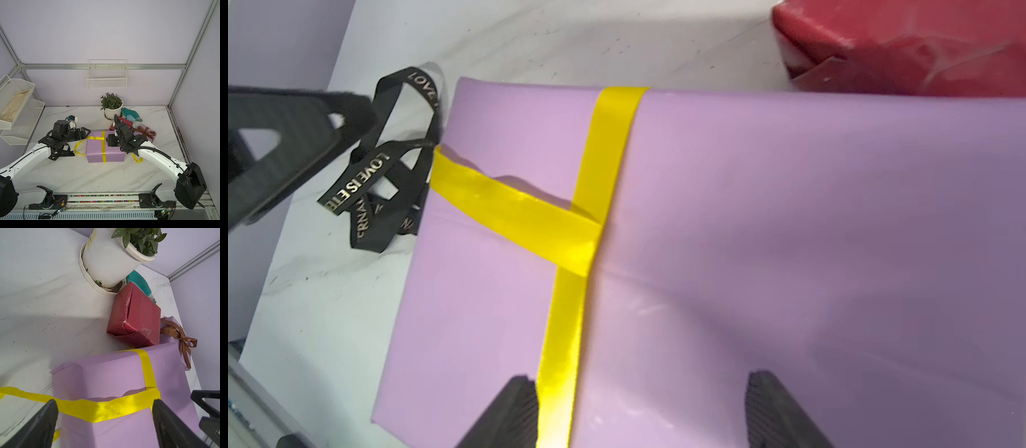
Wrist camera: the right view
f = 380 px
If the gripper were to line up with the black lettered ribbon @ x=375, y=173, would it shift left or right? Left.
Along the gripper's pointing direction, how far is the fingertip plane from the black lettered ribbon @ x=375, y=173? 31.6cm.
